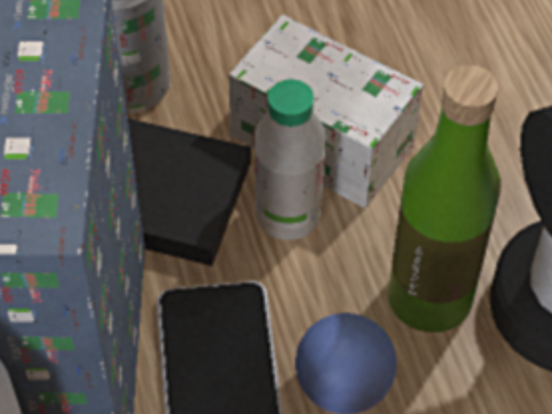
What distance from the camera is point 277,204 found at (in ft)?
3.192

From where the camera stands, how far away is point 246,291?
0.974 m

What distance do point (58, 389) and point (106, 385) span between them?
2.8cm

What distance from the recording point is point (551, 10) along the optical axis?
1.135 m

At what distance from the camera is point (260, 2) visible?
113.9cm

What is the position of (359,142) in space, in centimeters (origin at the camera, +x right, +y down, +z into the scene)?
(5.8, -4.5, 96.7)

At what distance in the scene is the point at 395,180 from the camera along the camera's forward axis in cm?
103.9

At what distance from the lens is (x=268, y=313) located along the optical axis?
3.166 ft

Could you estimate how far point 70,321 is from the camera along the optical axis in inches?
28.34

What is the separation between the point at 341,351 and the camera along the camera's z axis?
2.897ft

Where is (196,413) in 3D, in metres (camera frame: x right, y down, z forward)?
(-0.053, 0.137, 0.921)

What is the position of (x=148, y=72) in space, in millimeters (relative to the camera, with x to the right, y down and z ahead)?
(-95, -100, 1037)

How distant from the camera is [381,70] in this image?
100.3 cm
